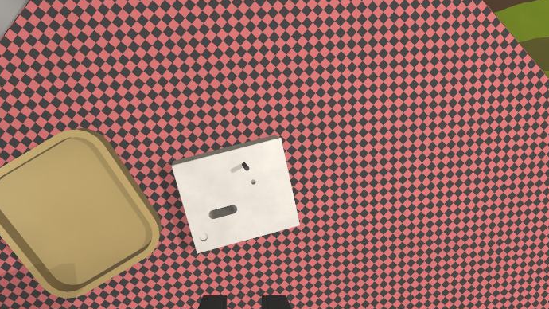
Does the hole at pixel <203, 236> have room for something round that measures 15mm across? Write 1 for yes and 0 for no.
0

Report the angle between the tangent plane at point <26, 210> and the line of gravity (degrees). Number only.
90

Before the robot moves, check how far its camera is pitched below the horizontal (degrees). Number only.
76

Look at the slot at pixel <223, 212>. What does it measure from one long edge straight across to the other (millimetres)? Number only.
10

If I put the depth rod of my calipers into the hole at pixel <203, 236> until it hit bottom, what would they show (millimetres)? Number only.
3

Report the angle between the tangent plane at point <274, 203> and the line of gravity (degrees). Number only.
90

